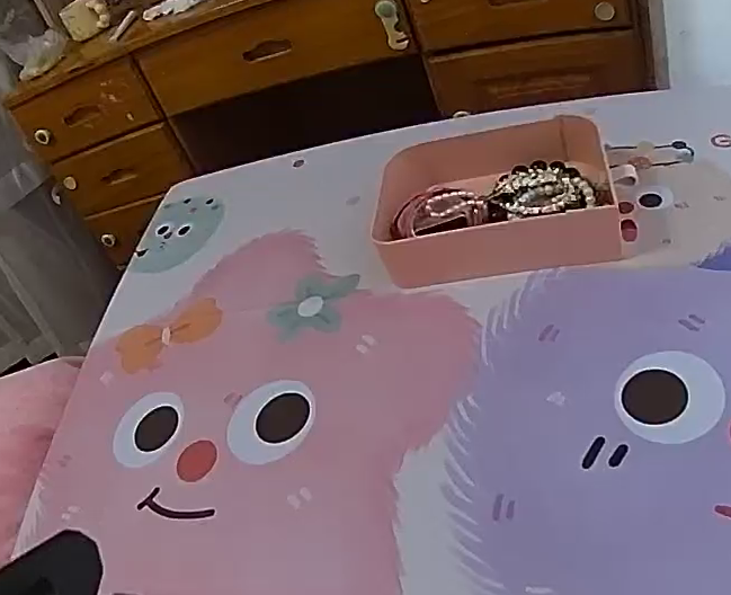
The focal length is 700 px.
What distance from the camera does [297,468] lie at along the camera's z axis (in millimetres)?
436

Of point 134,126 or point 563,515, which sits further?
point 134,126

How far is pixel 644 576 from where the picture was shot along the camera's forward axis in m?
0.307

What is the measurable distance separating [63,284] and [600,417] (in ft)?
4.669

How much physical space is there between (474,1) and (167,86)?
0.562 metres

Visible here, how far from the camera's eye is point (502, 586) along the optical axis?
332 millimetres

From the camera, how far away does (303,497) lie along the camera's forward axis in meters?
0.419

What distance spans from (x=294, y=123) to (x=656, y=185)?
1205 mm

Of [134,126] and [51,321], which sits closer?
[134,126]

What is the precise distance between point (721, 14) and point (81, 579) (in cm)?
71.2

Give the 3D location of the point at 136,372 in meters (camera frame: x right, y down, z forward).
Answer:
(-0.197, 0.059, 0.568)

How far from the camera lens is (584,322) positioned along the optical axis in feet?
1.436

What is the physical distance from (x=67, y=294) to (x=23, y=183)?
0.286 meters

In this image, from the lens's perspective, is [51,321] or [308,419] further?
[51,321]

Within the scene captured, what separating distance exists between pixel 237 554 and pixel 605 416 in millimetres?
242

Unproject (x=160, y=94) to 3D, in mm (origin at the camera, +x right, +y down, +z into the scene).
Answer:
(-382, -381, 1202)

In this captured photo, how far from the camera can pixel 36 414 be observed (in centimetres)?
80.6

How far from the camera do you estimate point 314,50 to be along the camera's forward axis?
3.604ft

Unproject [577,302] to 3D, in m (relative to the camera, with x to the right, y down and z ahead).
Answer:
(0.143, 0.002, 0.452)

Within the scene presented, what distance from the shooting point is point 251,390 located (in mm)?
501

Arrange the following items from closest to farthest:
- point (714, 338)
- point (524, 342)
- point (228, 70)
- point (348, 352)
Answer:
point (714, 338)
point (524, 342)
point (348, 352)
point (228, 70)

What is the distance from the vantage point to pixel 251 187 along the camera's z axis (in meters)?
0.710

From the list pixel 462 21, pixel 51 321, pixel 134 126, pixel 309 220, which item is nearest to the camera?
pixel 309 220
